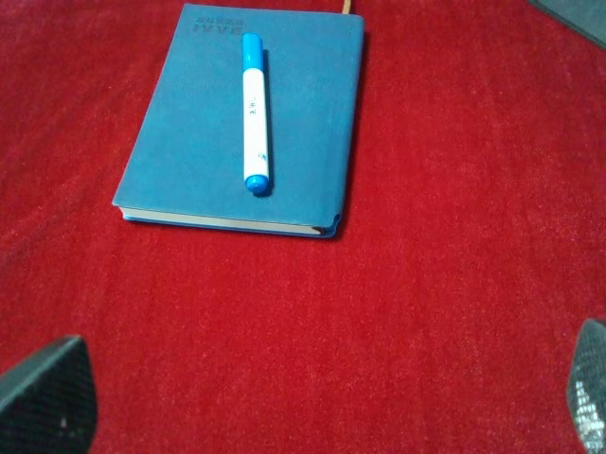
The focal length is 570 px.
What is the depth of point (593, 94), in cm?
44.2
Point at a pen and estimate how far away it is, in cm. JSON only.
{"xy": [253, 78], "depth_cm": 42.4}
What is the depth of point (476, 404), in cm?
32.4
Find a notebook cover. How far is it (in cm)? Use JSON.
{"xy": [583, 16], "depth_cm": 48.1}
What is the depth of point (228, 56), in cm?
45.3
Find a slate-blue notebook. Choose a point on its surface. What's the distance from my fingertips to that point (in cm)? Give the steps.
Where the fingertips would meet: pixel (324, 370), depth ≈ 12.4 cm
Slate-blue notebook: pixel (182, 179), depth ≈ 39.1 cm
Forward = object depth - fingertip depth = 39.1 - 12.4 = 26.7 cm
Right of the fingertips ≈ -8.9 cm
Down from the fingertips ≈ -6.5 cm
Distance = sqrt(forward^2 + right^2 + down^2) = sqrt(26.7^2 + (-8.9)^2 + (-6.5)^2) = 28.9 cm
